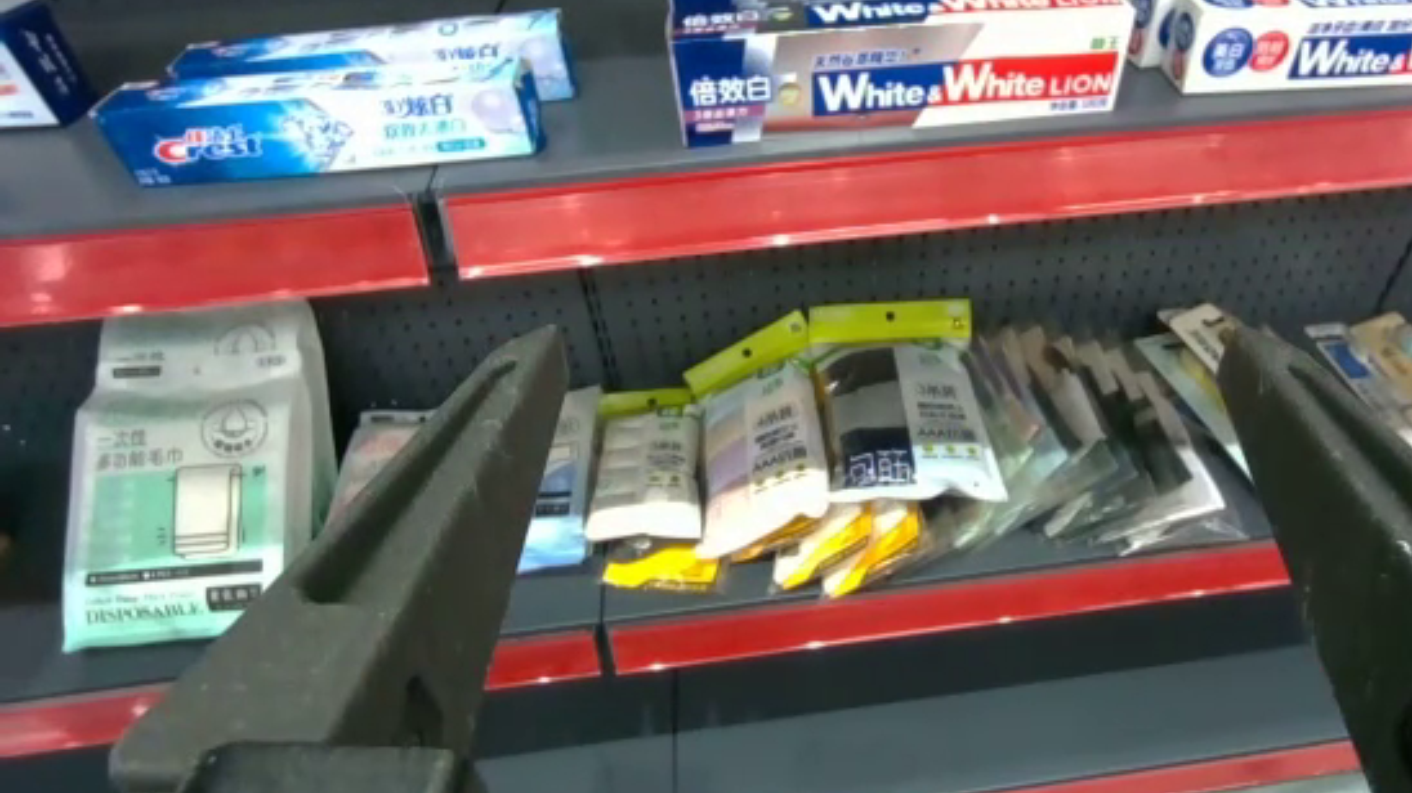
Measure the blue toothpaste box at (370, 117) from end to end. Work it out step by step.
Actual size ≈ 20.0 cm
Endpoints: (108, 137), (535, 106)
Size in pixels = √((535 − 108)² + (137 − 106)²) = 428 px
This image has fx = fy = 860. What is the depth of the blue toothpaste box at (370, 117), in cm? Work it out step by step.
Depth = focal length × actual size ÷ size in pixels = 860 × 20.0 ÷ 428 = 40.2 cm
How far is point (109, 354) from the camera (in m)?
0.733
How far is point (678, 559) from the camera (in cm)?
72.9
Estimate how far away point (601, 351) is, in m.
0.842
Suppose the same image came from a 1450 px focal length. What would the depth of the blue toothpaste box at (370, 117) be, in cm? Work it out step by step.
Depth = focal length × actual size ÷ size in pixels = 1450 × 20.0 ÷ 428 = 67.8 cm
